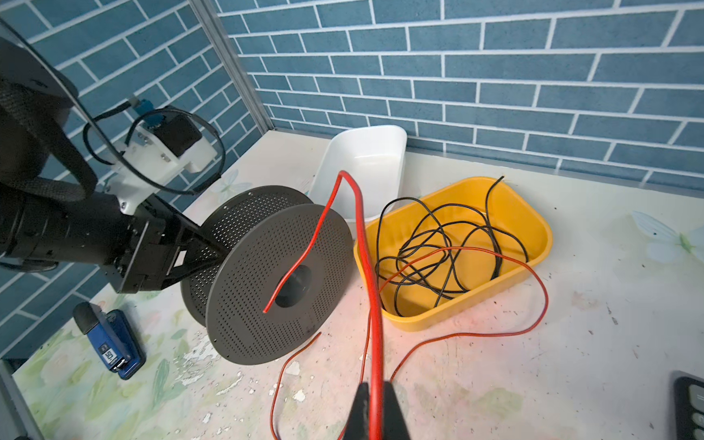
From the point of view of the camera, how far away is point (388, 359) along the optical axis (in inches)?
13.71

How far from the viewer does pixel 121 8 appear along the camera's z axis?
59.6 centimetres

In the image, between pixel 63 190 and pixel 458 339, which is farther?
pixel 458 339

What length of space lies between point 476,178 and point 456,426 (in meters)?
0.31

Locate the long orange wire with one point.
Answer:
(374, 305)

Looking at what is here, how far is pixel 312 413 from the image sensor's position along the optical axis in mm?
335

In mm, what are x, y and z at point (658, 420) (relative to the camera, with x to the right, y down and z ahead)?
(306, 187, 238)

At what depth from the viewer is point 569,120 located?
43.0 cm

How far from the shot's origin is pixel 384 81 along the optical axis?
1.884 ft

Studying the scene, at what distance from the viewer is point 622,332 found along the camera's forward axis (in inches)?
11.52

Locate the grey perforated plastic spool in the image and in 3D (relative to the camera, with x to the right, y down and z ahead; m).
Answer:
(274, 277), at (-0.088, 0.064, 0.323)

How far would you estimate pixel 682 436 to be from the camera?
0.21 metres

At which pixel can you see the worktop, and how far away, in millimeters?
(608, 343), 290 millimeters

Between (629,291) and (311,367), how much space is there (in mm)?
425

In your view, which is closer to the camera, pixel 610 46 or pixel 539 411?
pixel 539 411

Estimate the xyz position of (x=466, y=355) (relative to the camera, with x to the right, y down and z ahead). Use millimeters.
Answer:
(144, 159, 324)

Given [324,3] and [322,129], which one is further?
[322,129]

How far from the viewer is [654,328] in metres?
0.29

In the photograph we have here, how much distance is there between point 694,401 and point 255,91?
0.99 metres

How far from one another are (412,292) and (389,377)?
0.11 m
